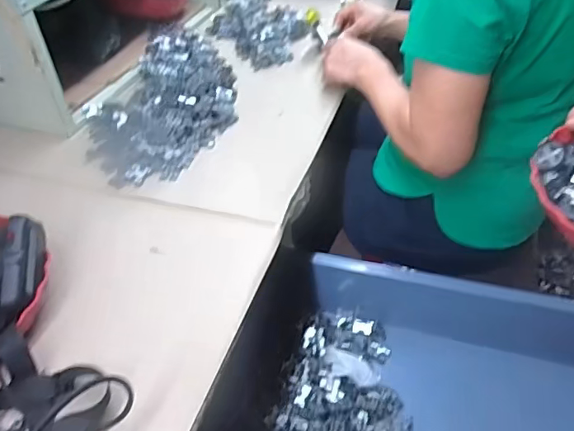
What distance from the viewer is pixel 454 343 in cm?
86.4

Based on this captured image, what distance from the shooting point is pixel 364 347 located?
82.5cm

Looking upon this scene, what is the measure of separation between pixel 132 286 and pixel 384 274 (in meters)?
0.393

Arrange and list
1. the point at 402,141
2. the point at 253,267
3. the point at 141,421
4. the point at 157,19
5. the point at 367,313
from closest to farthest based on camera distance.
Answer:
the point at 141,421 → the point at 253,267 → the point at 402,141 → the point at 367,313 → the point at 157,19

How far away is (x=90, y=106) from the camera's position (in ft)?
2.941

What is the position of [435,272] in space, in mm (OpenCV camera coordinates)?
(240, 90, 835)

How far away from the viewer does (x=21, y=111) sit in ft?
2.756

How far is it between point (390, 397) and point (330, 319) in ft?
0.506

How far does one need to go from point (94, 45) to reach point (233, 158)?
0.463 metres

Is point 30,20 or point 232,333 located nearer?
point 232,333

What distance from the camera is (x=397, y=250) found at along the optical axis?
840mm

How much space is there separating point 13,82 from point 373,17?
0.688 m

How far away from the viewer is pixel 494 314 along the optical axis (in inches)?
34.04

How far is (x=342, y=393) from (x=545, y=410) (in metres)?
0.326

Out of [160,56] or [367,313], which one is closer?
[367,313]

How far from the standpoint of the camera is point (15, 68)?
814 millimetres

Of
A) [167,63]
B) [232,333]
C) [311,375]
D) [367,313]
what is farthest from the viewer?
[167,63]

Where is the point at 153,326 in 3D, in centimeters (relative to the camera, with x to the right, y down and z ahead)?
(-15.3, 12.6, 58.7)

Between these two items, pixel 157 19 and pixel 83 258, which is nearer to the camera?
pixel 83 258

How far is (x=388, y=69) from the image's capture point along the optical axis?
2.589 ft

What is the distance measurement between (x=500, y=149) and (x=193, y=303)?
45.8 cm

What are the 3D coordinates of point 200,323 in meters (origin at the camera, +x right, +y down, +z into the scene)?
(-0.097, 0.119, 0.575)

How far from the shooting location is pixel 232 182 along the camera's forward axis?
2.432 feet
